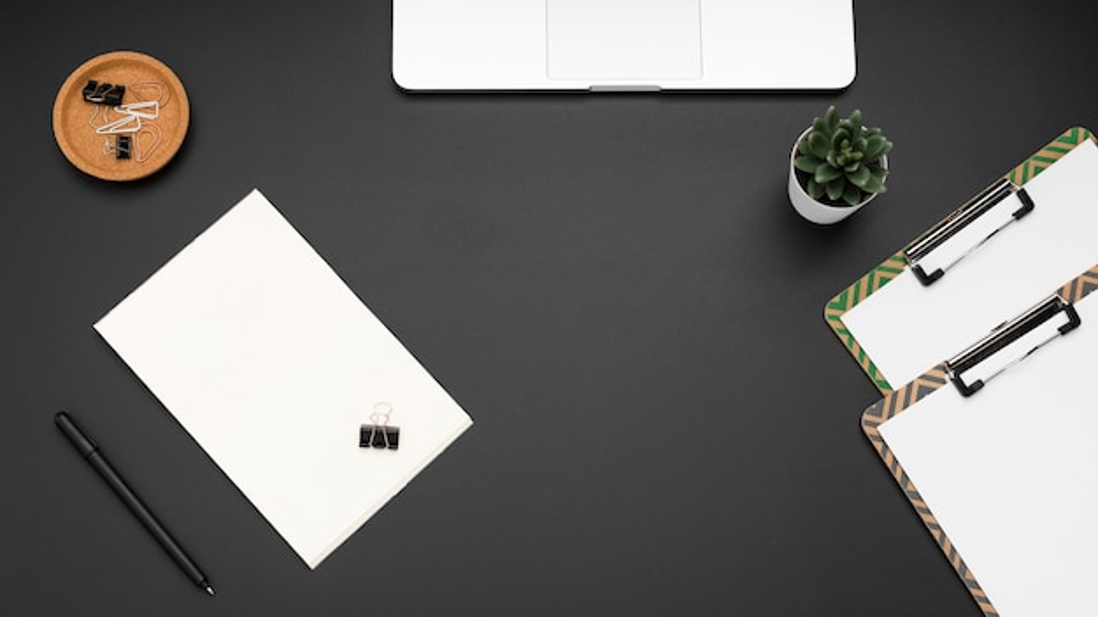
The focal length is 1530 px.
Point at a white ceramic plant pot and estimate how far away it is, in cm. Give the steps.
Position in the image: (814, 205)
Endpoints: (790, 179), (853, 212)
Size in the image = √((853 − 790)² + (212 − 179)²) = 71 px
Actual size ≈ 4.7 cm
Depth = focal length × actual size / size in the image = 1530 × 4.7 / 71 = 101.3 cm
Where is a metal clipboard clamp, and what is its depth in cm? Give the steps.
Position in the image: (1009, 339)
Endpoints: (949, 379), (1074, 305)
Size in the image = √((1074 − 949)² + (379 − 305)²) = 145 px
Actual size ≈ 9.4 cm
Depth = focal length × actual size / size in the image = 1530 × 9.4 / 145 = 99.2 cm
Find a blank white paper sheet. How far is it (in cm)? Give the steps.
Position in the image: (281, 377)
Endpoints: (172, 258), (390, 496)
Size in the image = √((390 − 172)² + (496 − 258)²) = 323 px
Actual size ≈ 21.3 cm
Depth = focal length × actual size / size in the image = 1530 × 21.3 / 323 = 100.9 cm
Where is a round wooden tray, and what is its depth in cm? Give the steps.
Position in the image: (100, 114)
Endpoints: (57, 139), (185, 93)
Size in the image = √((185 − 57)² + (139 − 93)²) = 136 px
Actual size ≈ 9.0 cm
Depth = focal length × actual size / size in the image = 1530 × 9.0 / 136 = 101.2 cm
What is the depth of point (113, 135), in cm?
101.6
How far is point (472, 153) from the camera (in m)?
1.02
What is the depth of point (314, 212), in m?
1.02
